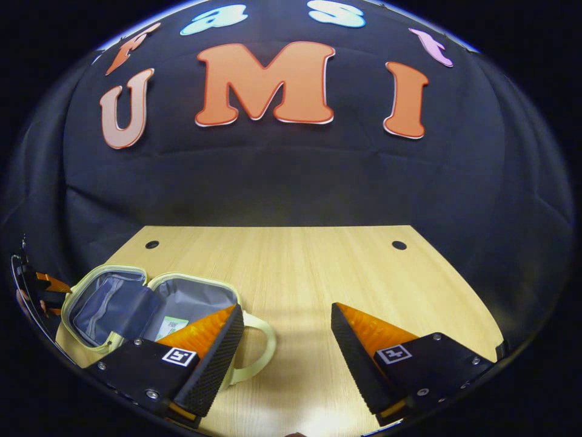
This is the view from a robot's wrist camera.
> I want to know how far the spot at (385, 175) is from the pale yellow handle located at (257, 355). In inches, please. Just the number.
24.2
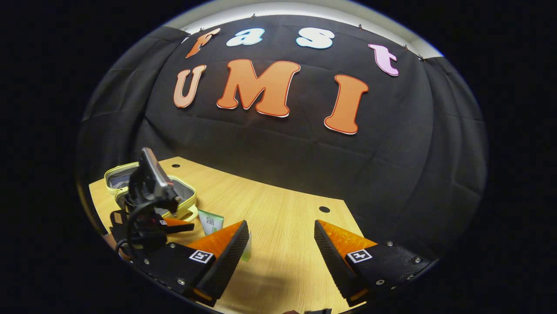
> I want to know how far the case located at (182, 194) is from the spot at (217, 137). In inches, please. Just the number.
14.3
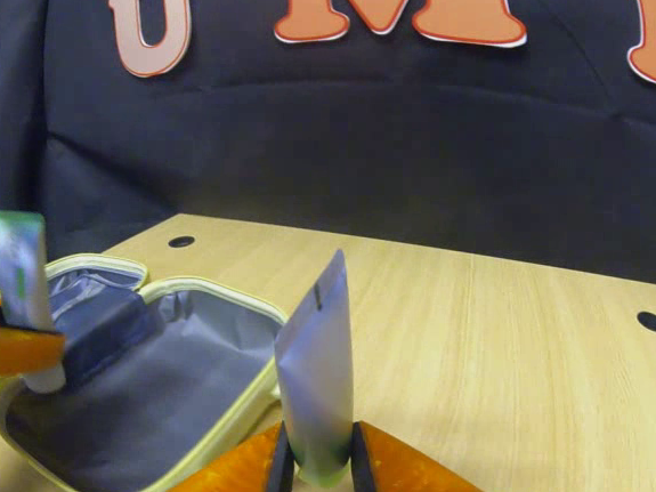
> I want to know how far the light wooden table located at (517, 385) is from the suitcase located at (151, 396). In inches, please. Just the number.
15.3
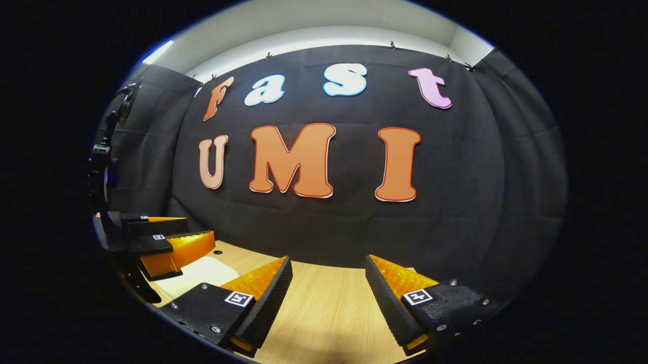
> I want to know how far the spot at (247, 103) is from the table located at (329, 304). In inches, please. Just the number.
39.4
